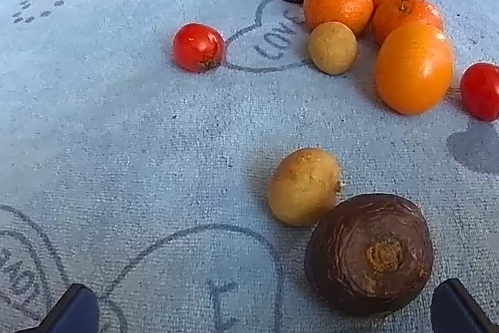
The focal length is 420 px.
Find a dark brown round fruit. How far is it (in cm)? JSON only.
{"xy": [368, 250], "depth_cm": 12.2}
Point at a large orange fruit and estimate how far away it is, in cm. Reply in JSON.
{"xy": [413, 67], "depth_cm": 16.9}
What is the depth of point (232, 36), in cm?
23.1
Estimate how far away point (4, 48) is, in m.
0.229
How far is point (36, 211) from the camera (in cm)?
15.9
